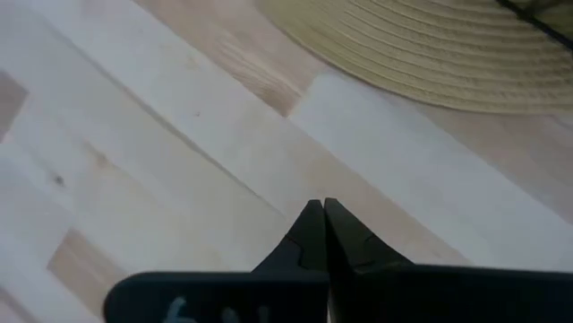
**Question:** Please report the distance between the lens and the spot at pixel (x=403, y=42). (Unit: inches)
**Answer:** 5.6 inches

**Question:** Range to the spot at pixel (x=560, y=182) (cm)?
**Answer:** 13.7 centimeters

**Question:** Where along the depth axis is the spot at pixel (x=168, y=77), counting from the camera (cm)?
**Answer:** 17.0 centimeters

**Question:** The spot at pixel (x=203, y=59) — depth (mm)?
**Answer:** 165 millimeters

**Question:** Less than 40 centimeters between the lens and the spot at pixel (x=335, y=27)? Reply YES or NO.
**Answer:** YES

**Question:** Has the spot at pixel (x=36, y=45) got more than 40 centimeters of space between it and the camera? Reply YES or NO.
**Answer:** NO

